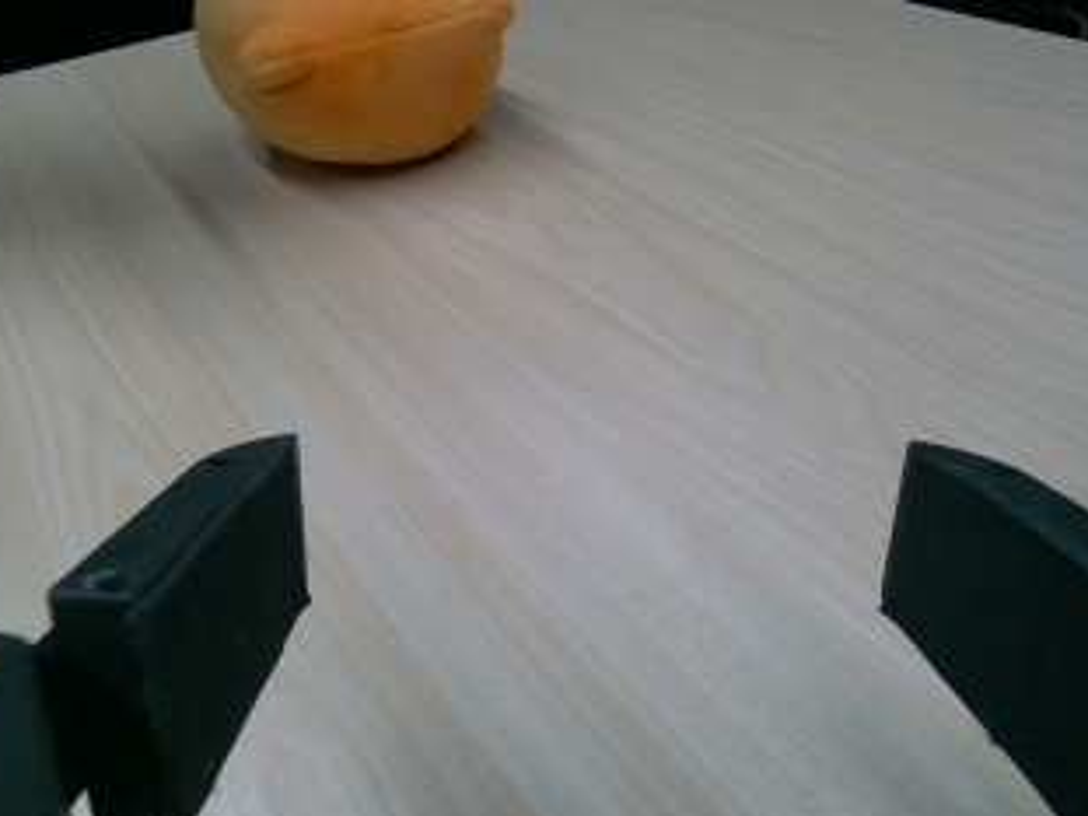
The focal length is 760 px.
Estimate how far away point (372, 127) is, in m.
0.31
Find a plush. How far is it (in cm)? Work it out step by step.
Location: (355, 78)
Endpoints: (215, 82), (495, 82)
Size in the image = 495 − 215 = 280 px
Actual size ≈ 11.4 cm
Distance = focal length × actual size / size in the image = 760 × 11.4 / 280 = 30.9 cm
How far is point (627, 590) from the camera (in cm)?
17.7
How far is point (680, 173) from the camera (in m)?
0.33
